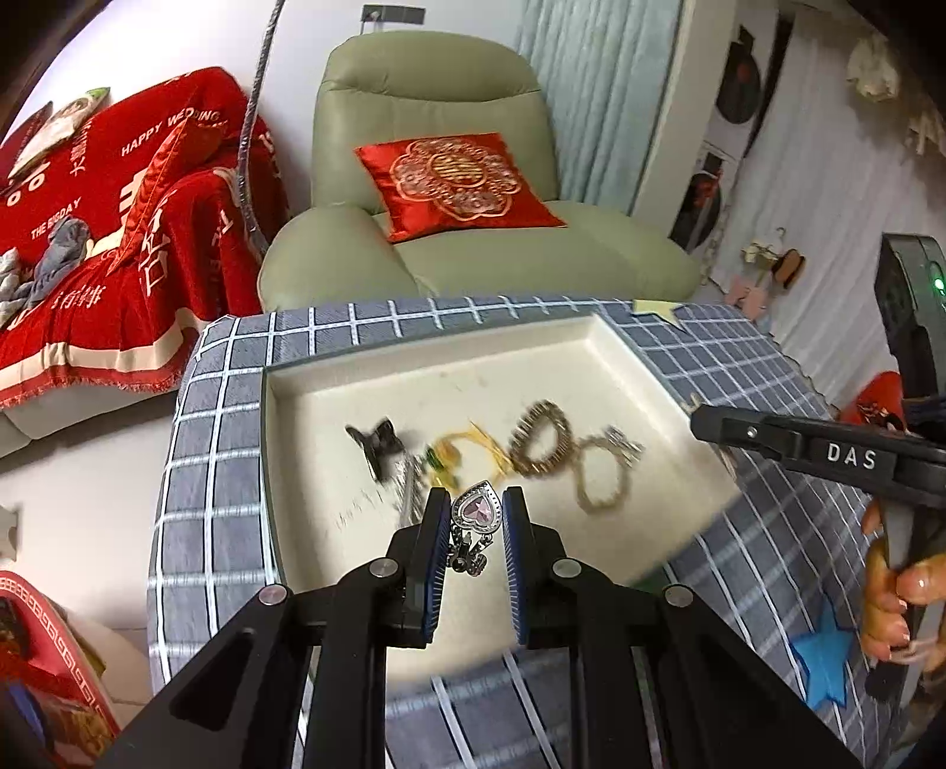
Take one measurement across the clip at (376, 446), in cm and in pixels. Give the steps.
Physical span ~ 2.2 cm
Opposite edges: (364, 454), (396, 436)
Span in pixels = sqrt((396 - 364)**2 + (454 - 436)**2) = 37 px
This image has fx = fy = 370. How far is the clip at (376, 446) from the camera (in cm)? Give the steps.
Depth = focal length * physical span / span in pixels = 370 * 2.2 / 37 = 22.0 cm
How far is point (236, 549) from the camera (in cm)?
16.7
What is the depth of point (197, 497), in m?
0.178
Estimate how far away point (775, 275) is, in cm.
147.2
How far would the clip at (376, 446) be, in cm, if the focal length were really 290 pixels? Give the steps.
Depth = focal length * physical span / span in pixels = 290 * 2.2 / 37 = 17.2 cm
